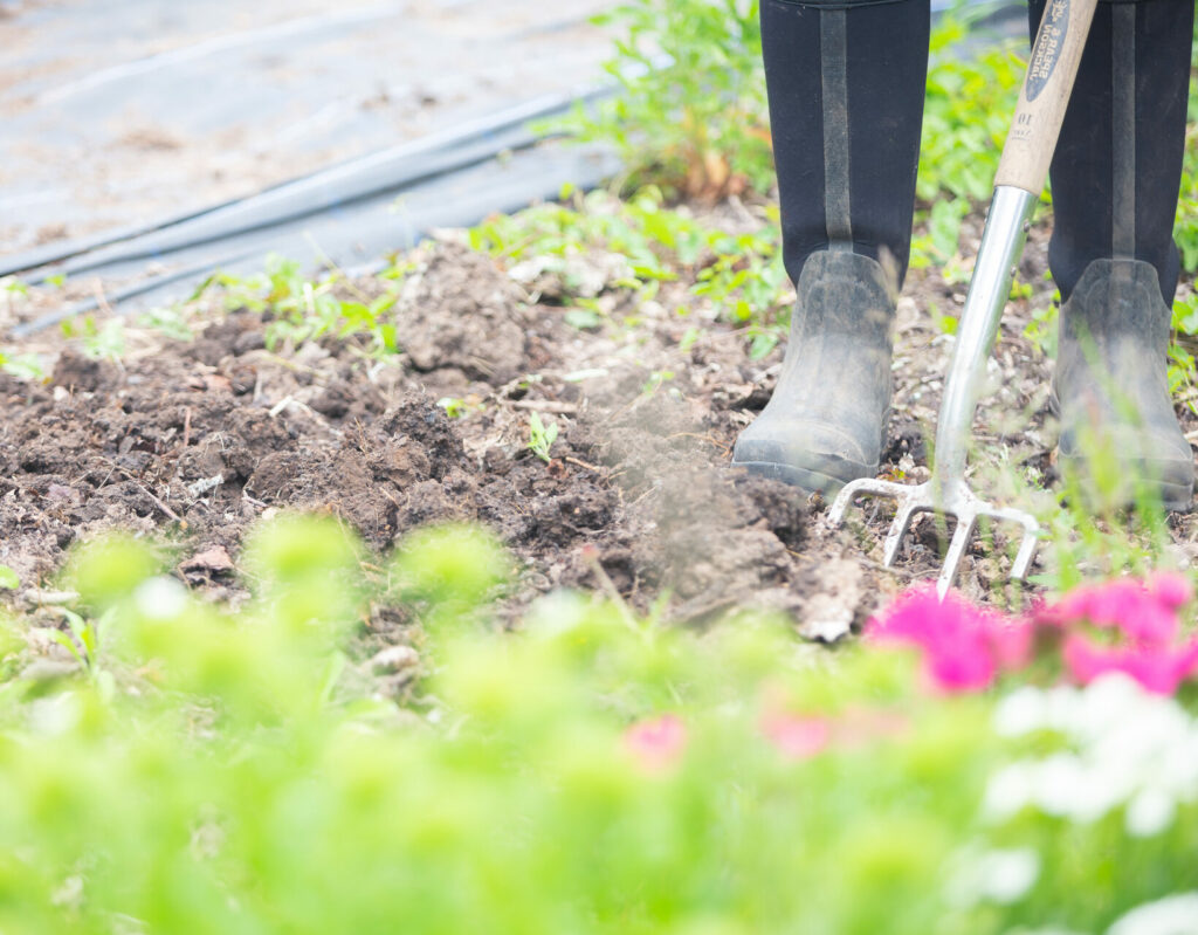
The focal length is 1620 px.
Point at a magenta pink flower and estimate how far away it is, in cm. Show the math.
Pixel: (954, 638)
Edge pixels: (874, 618), (1027, 660)
Apparent size = sqrt((1027 - 874)^2 + (660 - 618)^2) = 159 px
Physical size: about 9.4 cm
Distance from the camera = focal length * physical size / apparent size = 1620 * 9.4 / 159 = 95.8 cm
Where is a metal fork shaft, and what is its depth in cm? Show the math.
Pixel: (979, 336)
Edge pixels: (938, 506), (1012, 187)
Apparent size = sqrt((1012 - 938)^2 + (506 - 187)^2) = 327 px
Physical size: about 25.9 cm
Distance from the camera = focal length * physical size / apparent size = 1620 * 25.9 / 327 = 128.3 cm
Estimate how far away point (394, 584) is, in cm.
119.1
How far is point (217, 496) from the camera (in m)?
1.367
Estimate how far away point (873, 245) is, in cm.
139.8
